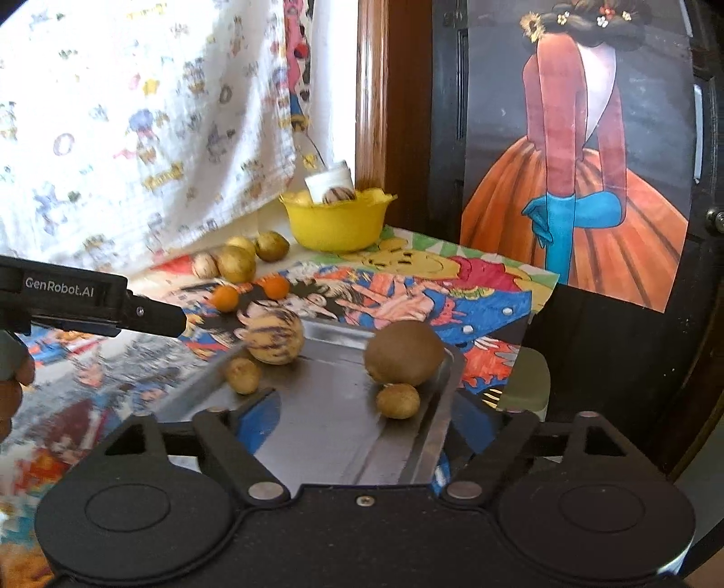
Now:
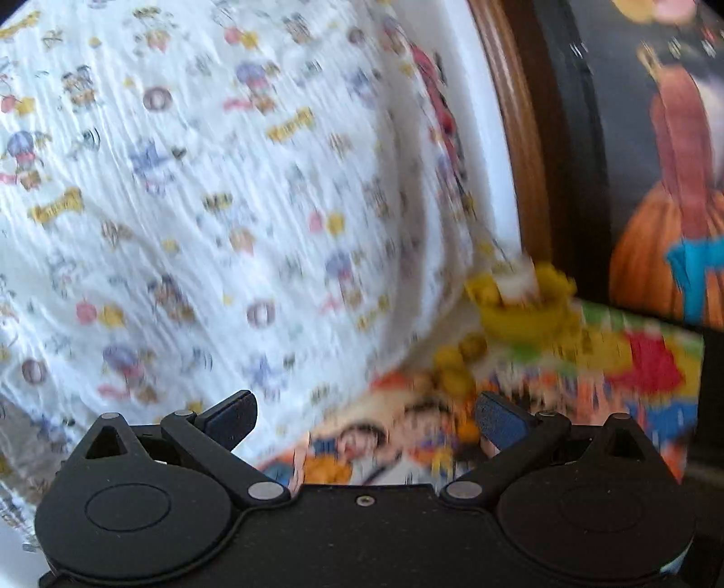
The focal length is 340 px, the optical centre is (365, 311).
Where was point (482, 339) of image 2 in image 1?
[284, 240]
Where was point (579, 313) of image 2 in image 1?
[407, 239]
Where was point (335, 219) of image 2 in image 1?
[151, 83]
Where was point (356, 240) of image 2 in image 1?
[164, 103]
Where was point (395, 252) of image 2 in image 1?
[201, 126]
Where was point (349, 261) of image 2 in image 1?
[152, 119]
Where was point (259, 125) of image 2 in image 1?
[123, 7]
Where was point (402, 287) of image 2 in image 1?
[203, 166]
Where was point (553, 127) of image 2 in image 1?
[412, 72]
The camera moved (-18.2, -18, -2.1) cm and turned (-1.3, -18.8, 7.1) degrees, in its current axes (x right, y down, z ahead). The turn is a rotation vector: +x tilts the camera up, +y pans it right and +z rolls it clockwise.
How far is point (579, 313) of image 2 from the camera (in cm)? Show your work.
In image 1: (407, 239)
Lens distortion: too large to triangulate
Estimated depth ≈ 61.1 cm
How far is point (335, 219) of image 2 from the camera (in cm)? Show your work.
In image 1: (151, 83)
Lens distortion: too large to triangulate
Estimated depth ≈ 42.2 cm
